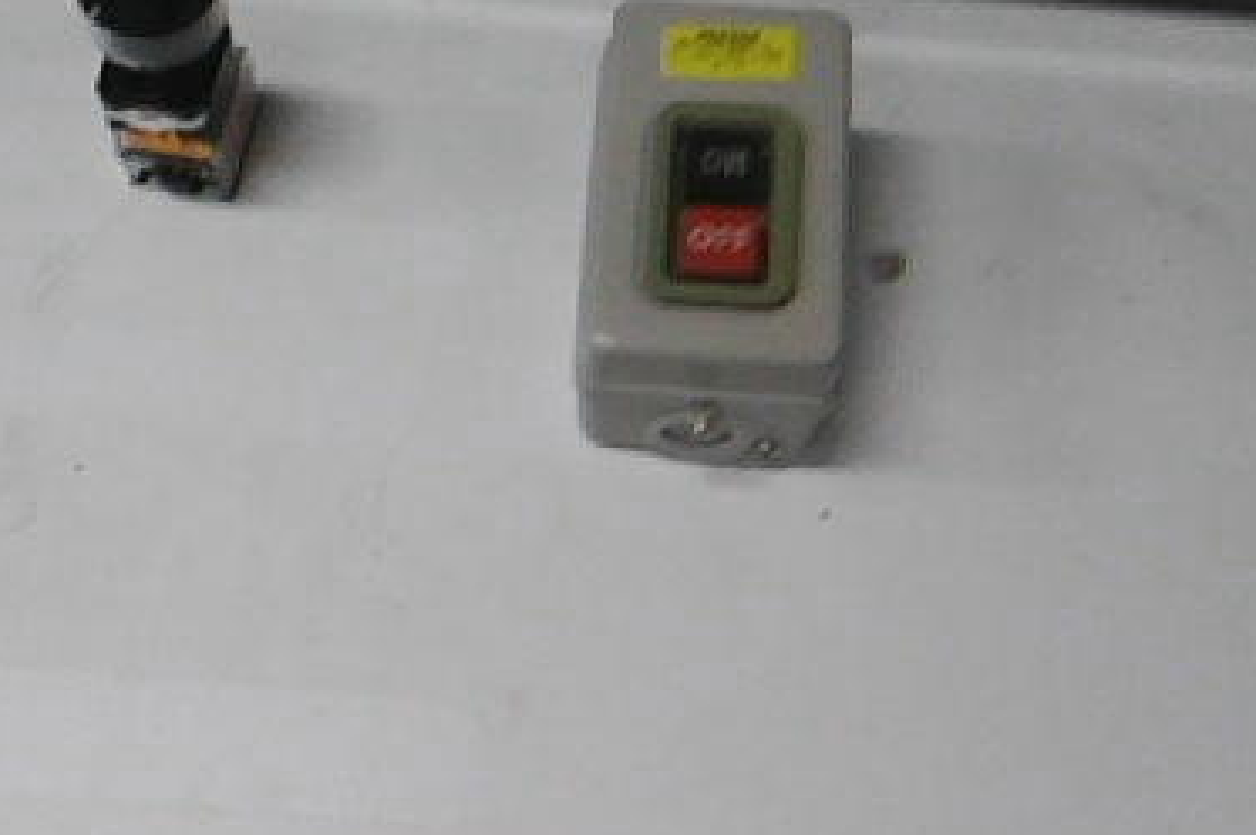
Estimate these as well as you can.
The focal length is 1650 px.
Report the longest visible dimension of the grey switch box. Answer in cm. 10.5 centimeters
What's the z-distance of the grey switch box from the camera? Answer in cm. 37.0 centimeters
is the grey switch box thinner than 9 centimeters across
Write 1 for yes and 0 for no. 1
